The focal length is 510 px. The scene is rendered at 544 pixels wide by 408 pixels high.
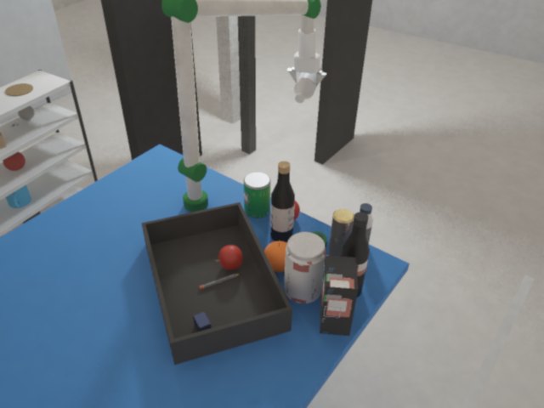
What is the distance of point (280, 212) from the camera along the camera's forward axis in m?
1.275

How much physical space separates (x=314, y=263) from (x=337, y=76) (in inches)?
59.48

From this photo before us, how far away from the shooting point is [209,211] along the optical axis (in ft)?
4.342

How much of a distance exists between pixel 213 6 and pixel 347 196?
4.800ft

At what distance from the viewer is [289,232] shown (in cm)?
132.6

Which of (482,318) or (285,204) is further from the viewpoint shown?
(482,318)

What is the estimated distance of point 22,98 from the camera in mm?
1757

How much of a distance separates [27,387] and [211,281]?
0.440m

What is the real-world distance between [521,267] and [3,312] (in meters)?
1.914

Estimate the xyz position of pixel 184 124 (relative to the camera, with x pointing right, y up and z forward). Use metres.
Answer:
(-0.218, 0.199, 1.271)

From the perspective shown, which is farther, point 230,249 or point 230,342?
point 230,249

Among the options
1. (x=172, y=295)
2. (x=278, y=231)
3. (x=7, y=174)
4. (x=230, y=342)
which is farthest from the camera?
(x=7, y=174)

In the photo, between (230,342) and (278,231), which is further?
(278,231)

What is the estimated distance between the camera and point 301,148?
279.8 centimetres

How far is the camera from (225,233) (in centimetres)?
136.3

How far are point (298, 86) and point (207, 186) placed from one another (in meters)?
0.427

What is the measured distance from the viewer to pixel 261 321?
1066 mm

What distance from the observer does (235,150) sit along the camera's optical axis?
2.775m

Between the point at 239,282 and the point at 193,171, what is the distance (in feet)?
1.064

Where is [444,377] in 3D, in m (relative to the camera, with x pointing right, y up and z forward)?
(0.582, -0.588, 1.719)

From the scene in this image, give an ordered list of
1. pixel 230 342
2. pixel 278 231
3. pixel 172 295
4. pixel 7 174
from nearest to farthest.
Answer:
pixel 230 342
pixel 172 295
pixel 278 231
pixel 7 174

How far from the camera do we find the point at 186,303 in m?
1.176

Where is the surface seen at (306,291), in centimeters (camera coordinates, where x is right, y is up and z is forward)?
(7.8, -19.7, 115.1)
